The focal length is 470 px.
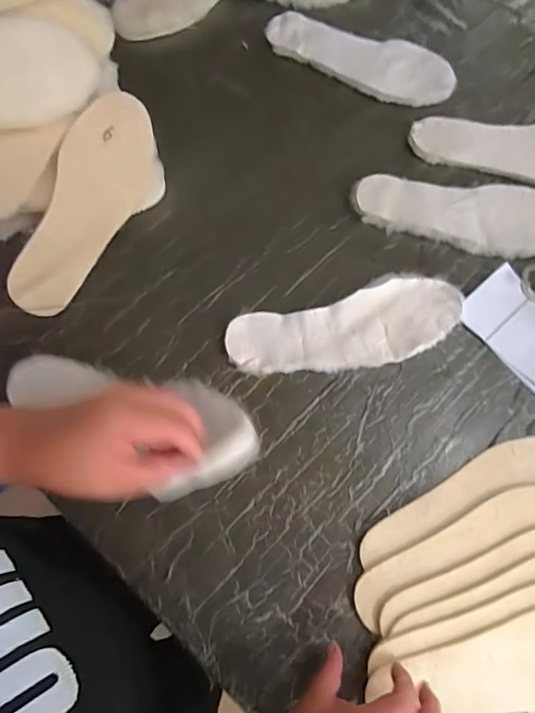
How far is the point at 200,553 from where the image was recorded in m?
0.473

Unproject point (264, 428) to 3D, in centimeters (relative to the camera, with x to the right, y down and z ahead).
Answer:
(0.0, 8.2, 51.8)

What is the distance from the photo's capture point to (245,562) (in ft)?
1.530

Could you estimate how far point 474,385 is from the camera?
20.12 inches

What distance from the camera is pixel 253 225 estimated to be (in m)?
0.624

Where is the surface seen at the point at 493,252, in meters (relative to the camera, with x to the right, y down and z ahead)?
(0.281, -0.127, 0.552)

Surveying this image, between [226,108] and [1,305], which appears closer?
[1,305]

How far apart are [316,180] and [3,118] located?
35.9cm

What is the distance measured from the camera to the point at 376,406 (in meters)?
0.513

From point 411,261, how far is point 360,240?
7.0 cm

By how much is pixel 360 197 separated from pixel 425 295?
155 millimetres

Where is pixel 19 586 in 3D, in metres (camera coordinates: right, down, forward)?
(-0.138, 0.131, 0.274)

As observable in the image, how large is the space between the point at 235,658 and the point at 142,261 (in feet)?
1.495

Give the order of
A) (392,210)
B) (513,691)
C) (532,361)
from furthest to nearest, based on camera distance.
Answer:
1. (392,210)
2. (532,361)
3. (513,691)

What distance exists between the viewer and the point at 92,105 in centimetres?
56.5

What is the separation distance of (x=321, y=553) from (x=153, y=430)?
0.246 meters

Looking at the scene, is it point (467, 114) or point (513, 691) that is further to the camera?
point (467, 114)

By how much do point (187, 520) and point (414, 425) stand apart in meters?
0.265

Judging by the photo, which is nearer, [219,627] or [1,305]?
[219,627]

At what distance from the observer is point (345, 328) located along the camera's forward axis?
535mm

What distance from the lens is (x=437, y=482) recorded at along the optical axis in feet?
1.556

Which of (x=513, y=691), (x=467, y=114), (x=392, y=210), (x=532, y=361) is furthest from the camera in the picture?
(x=467, y=114)

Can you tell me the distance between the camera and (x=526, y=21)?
2.226 feet
